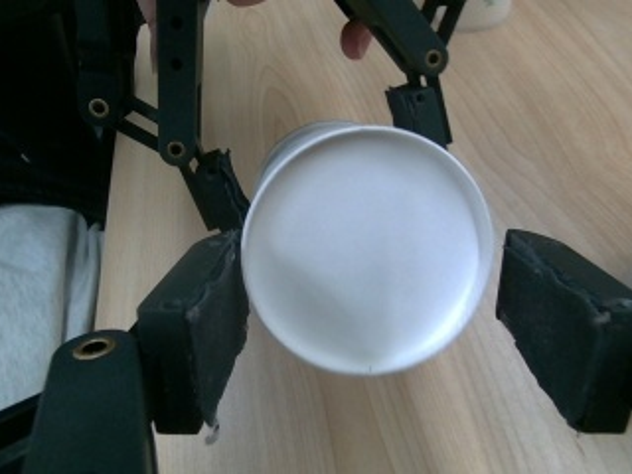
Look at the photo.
far object point <589, 87> vs point <597, 214>: Point <589, 87>.
distance camera to point <74, 318>: 25.2 centimetres.
depth at point <326, 93>: 30.4 centimetres.
point <147, 247> observed depth: 26.7 centimetres.
point <392, 449> distance from lens: 17.1 centimetres.
measured distance point <392, 449> to point <74, 318>: 19.1 centimetres.
camera depth of point <627, 275>: 17.3 centimetres.
estimated 3D distance, point <627, 275> to point <589, 87>: 13.3 centimetres.
